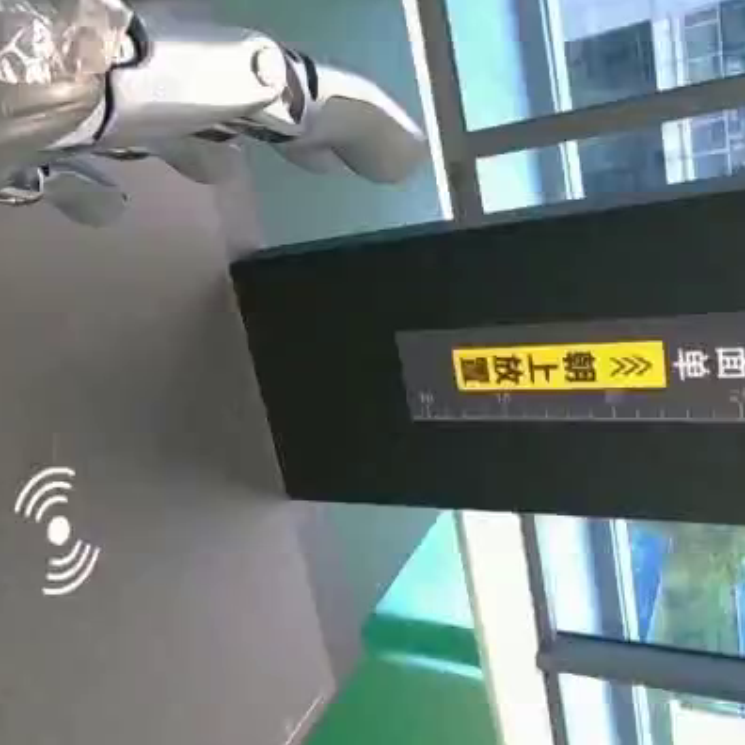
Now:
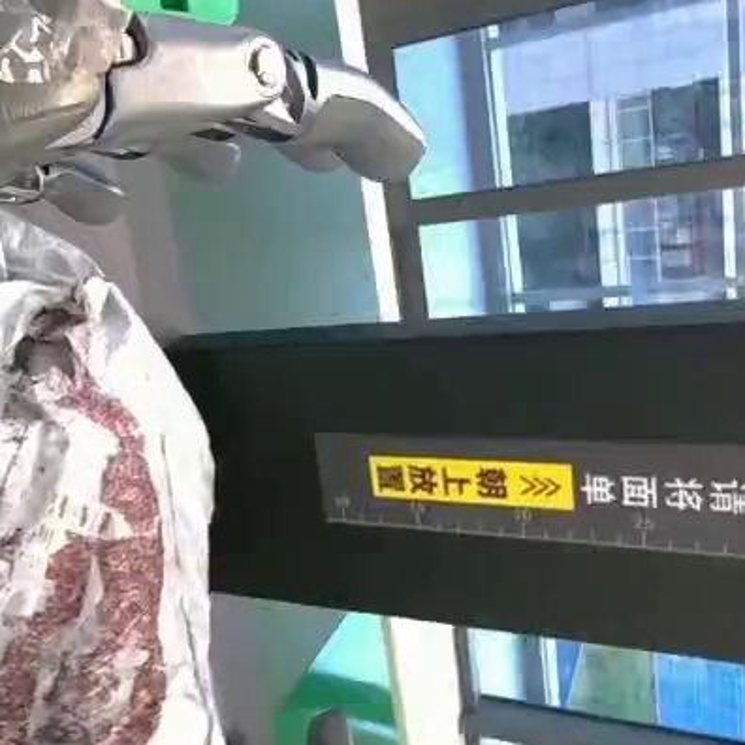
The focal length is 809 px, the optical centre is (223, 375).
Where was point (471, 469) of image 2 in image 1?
[557, 354]
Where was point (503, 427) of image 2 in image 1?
[590, 309]
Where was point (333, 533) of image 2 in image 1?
[417, 433]
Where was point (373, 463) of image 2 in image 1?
[457, 357]
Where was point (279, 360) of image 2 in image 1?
[357, 262]
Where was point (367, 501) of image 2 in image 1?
[452, 396]
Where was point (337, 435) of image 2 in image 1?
[419, 332]
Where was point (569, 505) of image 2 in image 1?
[661, 382]
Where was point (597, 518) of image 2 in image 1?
[691, 393]
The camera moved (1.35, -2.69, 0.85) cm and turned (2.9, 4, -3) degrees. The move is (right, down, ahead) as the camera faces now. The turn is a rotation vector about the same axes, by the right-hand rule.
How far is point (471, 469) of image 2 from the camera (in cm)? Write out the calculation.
Same point in image 1: (557, 354)
Lens distortion: small
Corrected for the turn = (557, 354) rotated by (-2.9, -4, 3) degrees = (492, 411)
Shift in y = 411 - 469 = -58 px
Pixels from centre = 411 - 375 = 36 px
Depth = (focal length * move down - pixels from centre * move ahead) / shift = (809 * (-2.69) - 36 * 0.85) / (-58) = (-2176.21 - 30.6) / (-58) = -2206.81 / (-58) = 38.0 cm
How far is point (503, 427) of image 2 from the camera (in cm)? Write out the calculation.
Same point in image 1: (590, 309)
Lens distortion: small
Corrected for the turn = (590, 309) rotated by (-2.9, -4, 3) degrees = (525, 369)
Shift in y = 369 - 427 = -58 px
Pixels from centre = 369 - 375 = -6 px
Depth = (focal length * move down - pixels from centre * move ahead) / shift = (809 * (-2.69) - (-6) * 0.85) / (-58) = (-2176.21 - (-5.1)) / (-58) = -2171.11 / (-58) = 37.4 cm
